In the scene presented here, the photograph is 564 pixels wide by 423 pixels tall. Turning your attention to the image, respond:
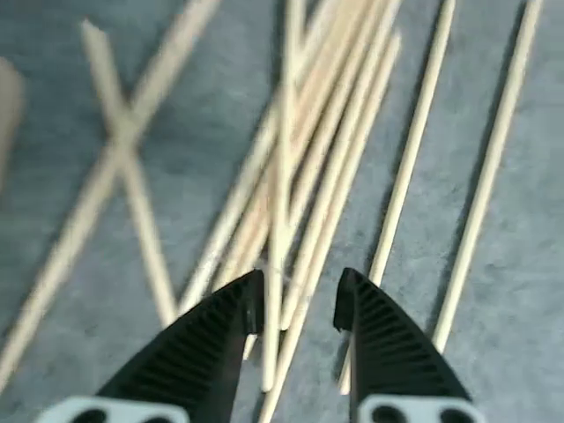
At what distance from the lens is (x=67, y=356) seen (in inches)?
6.76

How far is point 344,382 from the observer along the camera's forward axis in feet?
0.61

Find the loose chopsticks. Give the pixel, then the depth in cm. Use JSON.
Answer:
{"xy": [333, 174], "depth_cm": 17.8}

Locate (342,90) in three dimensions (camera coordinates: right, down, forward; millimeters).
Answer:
(23, -54, 176)

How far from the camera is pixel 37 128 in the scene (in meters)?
0.17

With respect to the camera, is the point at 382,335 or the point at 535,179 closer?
the point at 382,335

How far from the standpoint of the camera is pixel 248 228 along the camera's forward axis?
0.18 metres

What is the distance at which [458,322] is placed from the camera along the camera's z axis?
188mm

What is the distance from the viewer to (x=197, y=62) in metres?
0.17

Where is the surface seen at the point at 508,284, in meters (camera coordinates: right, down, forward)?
(0.103, 0.034, 0.189)

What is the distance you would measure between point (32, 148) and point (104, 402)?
136 millimetres

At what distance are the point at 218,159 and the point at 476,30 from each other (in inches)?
5.14

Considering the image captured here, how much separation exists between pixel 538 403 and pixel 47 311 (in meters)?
0.23

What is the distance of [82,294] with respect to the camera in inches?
6.68

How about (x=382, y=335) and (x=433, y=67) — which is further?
(x=433, y=67)

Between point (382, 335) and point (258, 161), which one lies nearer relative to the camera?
point (382, 335)

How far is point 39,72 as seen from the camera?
0.550 ft

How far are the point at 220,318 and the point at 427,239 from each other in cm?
11.5
